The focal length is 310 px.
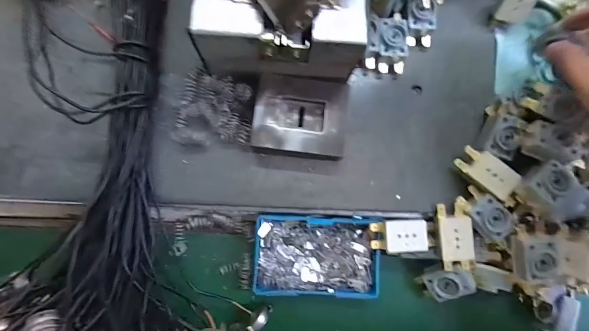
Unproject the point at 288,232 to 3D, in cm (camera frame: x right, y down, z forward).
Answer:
(-0.6, 6.4, 29.6)

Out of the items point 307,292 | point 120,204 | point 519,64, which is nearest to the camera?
point 120,204

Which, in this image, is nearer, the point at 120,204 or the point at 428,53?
the point at 120,204

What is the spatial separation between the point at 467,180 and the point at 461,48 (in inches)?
5.22

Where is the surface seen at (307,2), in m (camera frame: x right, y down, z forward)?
(0.009, -0.108, 0.204)

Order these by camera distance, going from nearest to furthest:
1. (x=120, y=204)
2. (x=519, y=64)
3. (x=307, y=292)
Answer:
(x=120, y=204) → (x=307, y=292) → (x=519, y=64)

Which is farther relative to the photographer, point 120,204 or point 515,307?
point 515,307

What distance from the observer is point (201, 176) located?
0.926 ft

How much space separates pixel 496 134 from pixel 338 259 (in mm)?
183

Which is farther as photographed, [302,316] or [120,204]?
[302,316]

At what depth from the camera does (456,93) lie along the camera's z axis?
0.303m

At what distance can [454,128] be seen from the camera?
298mm

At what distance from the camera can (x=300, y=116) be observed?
27.6 centimetres

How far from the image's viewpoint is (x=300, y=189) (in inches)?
11.15

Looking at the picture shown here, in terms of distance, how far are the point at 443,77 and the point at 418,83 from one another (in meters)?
0.026

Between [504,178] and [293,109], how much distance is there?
7.66 inches

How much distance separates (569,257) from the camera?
0.265m

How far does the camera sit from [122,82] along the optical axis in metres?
0.250

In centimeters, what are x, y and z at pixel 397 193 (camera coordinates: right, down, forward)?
(9.6, 2.6, 28.8)

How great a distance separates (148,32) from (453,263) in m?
0.339

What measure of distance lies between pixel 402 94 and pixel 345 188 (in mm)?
109

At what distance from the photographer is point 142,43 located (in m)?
0.261

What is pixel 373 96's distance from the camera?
299mm
